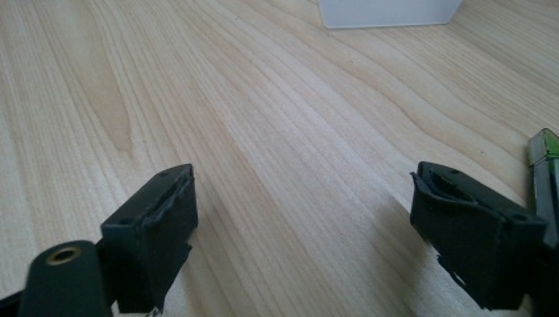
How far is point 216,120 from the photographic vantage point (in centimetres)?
12.3

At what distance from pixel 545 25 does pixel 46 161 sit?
0.250 metres

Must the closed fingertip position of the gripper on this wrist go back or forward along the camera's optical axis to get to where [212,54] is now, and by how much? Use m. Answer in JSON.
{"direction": "forward", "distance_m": 0.031}

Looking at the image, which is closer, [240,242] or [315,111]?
[240,242]

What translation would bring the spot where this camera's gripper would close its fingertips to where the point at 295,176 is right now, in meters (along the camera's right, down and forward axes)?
(-0.002, 0.000, -0.002)

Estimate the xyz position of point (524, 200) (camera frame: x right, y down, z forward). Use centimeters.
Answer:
(9.0, 1.5, 10.5)

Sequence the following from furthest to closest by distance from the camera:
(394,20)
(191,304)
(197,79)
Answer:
(394,20) > (197,79) > (191,304)

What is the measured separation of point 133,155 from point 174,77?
0.142 feet

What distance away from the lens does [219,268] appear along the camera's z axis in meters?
0.094

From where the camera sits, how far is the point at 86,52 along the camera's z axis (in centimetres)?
14.4

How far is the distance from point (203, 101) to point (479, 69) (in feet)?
0.434

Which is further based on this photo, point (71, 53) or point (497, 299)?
point (71, 53)

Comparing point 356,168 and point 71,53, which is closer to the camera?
point 356,168

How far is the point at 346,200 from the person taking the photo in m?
0.105

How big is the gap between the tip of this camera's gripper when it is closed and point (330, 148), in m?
0.016

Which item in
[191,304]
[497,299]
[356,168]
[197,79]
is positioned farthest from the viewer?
[197,79]

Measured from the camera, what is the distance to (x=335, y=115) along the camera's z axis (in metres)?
0.124

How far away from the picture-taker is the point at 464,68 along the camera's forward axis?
0.454 feet

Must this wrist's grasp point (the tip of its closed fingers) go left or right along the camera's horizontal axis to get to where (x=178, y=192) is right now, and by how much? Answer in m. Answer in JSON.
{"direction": "left", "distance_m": 0.035}

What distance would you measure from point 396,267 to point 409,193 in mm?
28

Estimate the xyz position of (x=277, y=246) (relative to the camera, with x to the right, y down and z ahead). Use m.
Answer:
(0.000, 0.030, 0.097)

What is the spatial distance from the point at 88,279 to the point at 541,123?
6.54 inches

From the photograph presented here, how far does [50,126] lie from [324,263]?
0.126 m

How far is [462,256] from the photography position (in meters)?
0.068

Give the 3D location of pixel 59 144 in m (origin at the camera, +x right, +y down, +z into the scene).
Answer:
(-0.090, -0.006, 0.117)

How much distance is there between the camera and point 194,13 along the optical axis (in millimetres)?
159

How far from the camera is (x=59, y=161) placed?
0.372 ft
